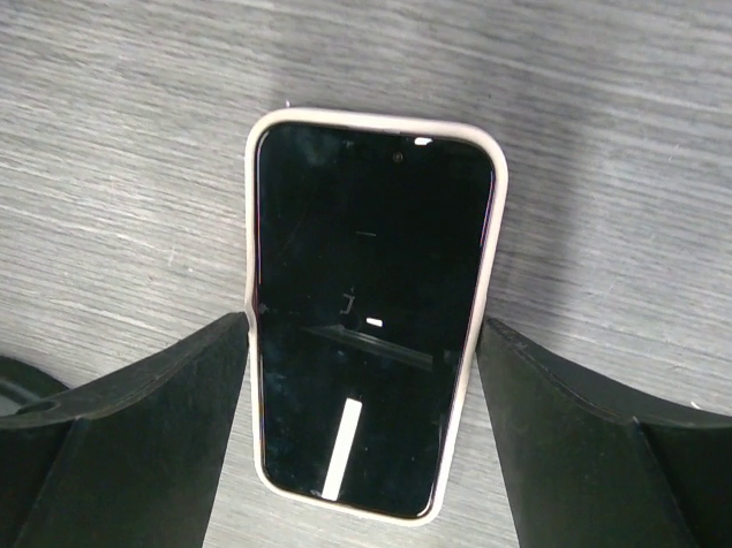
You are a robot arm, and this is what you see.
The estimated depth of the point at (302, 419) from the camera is 16.9 centimeters.
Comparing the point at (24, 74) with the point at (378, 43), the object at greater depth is the point at (24, 74).
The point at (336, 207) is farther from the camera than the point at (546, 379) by 4.5 centimeters.
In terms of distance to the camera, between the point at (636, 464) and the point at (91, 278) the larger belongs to the point at (91, 278).
